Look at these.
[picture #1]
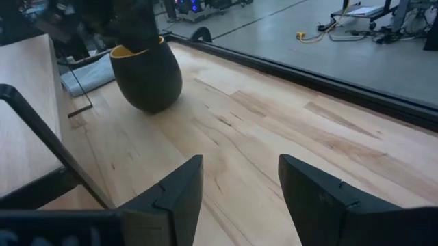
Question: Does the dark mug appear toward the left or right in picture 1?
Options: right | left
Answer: left

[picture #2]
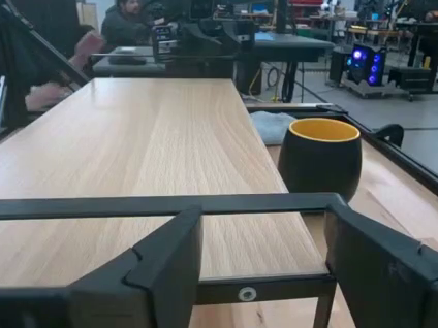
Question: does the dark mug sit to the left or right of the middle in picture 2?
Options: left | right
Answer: right

